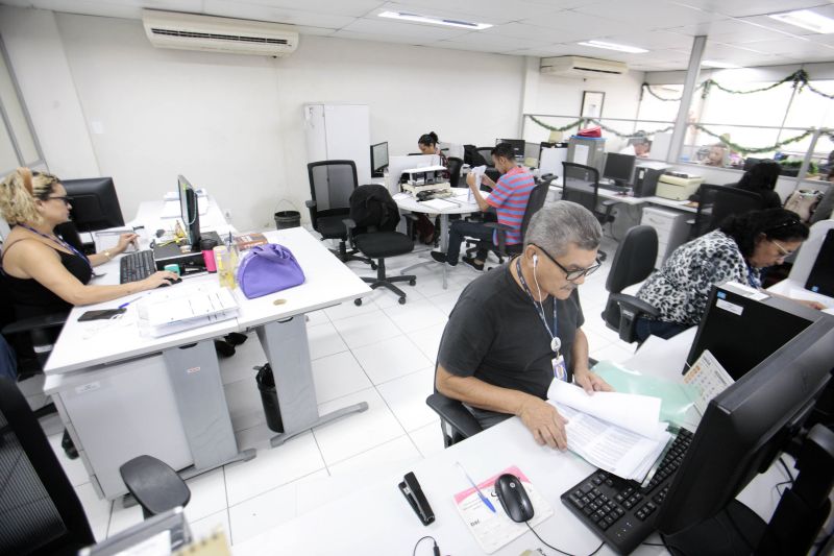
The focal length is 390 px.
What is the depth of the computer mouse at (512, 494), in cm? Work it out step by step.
Edges: (501, 474), (526, 522)
Physical size ≈ 13.2 cm
Size in the image = sqrt((526 - 501)^2 + (522 - 474)^2) = 54 px
Distance from the camera = focal length * physical size / size in the image = 390 * 13.2 / 54 = 95.3 cm
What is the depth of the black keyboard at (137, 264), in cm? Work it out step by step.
Edges: (119, 270), (155, 263)
Physical size ≈ 21.4 cm
Size in the image = sqrt((155 - 119)^2 + (270 - 263)^2) = 37 px
Distance from the camera = focal length * physical size / size in the image = 390 * 21.4 / 37 = 225.6 cm
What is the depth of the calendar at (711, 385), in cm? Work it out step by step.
Edges: (727, 371), (694, 406)
Physical size ≈ 15.1 cm
Size in the image = sqrt((727 - 694)^2 + (406 - 371)^2) = 48 px
Distance from the camera = focal length * physical size / size in the image = 390 * 15.1 / 48 = 122.7 cm
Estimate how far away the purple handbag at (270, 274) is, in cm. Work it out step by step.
Edges: (236, 279), (298, 261)
Physical size ≈ 33.2 cm
Size in the image = sqrt((298 - 236)^2 + (279 - 261)^2) = 65 px
Distance from the camera = focal length * physical size / size in the image = 390 * 33.2 / 65 = 199.2 cm
